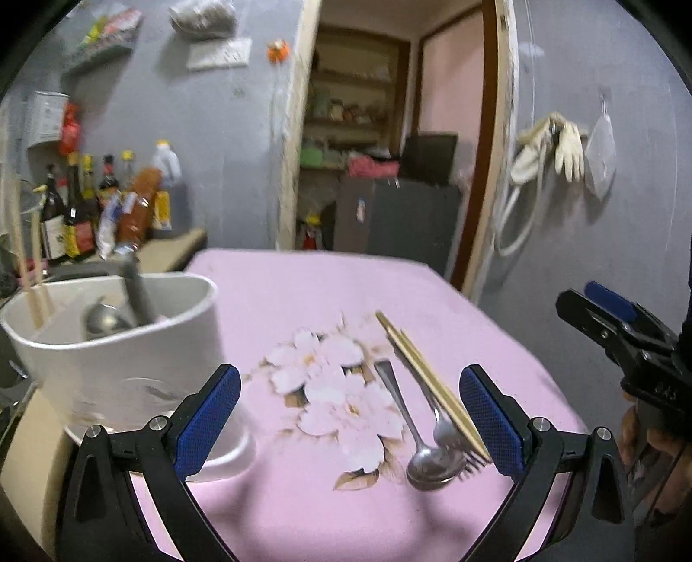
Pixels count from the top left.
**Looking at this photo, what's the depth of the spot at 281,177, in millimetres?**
approximately 649 mm

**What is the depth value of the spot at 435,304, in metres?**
approximately 0.395 m

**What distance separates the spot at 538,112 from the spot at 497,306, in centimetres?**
approximately 81.9 cm

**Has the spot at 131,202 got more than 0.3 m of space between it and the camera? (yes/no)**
yes

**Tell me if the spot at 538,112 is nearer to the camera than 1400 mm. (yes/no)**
yes

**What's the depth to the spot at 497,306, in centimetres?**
approximately 97.8 cm

